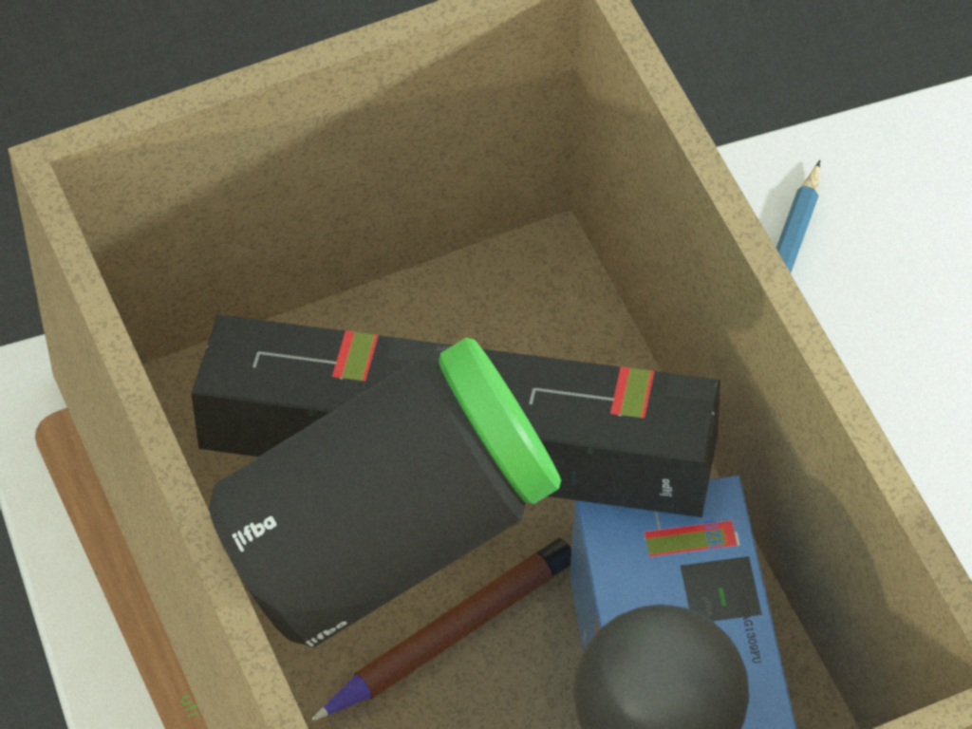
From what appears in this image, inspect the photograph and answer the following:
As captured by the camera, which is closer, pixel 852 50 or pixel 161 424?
pixel 161 424

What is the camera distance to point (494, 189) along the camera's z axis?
1.474m

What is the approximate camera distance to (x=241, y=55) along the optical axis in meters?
2.491

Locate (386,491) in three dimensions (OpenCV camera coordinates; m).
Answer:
(-0.036, 0.046, 1.210)

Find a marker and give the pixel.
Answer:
[452, 626]

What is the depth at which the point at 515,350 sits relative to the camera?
4.834ft

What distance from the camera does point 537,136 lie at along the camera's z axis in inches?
57.27

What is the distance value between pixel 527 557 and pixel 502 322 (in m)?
0.120

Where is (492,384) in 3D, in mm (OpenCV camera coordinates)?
(2, 7, 1214)

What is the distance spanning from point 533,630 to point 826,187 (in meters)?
0.269

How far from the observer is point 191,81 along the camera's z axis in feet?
8.129

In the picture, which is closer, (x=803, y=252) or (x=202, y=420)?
(x=202, y=420)

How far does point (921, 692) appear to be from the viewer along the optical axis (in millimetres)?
1282

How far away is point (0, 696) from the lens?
220.4 centimetres

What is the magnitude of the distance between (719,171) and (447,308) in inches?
8.05

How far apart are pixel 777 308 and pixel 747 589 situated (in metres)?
0.119

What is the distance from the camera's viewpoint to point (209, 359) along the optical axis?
1353 mm

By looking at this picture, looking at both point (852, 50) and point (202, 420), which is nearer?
point (202, 420)
